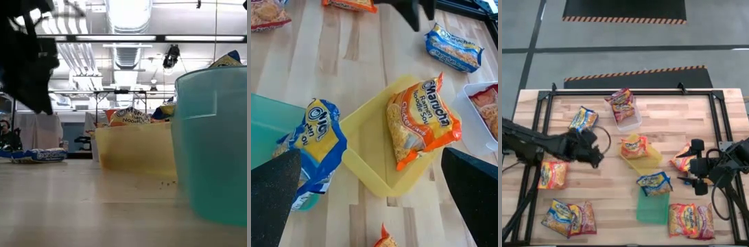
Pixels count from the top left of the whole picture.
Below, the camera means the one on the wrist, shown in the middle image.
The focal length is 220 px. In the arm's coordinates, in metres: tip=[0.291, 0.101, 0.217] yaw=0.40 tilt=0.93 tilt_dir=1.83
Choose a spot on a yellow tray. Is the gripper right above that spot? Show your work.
Yellow tray: pixel (368, 171)
Spot straight below the gripper: (332, 225)
Error right in the image ≈ 0.044 m
Error up in the image ≈ 0.069 m
Image right, in the arm's axes = (cos(yaw), sin(yaw)) = (cos(0.40), sin(0.40)) = (0.921, 0.389)
Image up, in the arm's axes = (-sin(yaw), cos(yaw)) = (-0.389, 0.921)
Move = error right * image right + error up * image up = 0.044 * (0.921, 0.389) + 0.069 * (-0.389, 0.921) = (0.014, 0.081) m
Target = tip + move = (0.291, 0.101) + (0.014, 0.081) = (0.305, 0.182) m
Distance to move = sqrt(0.014^2 + 0.081^2) = 0.082 m
Lined up (within 0.02 m)? 0.082 >= 0.02, so no
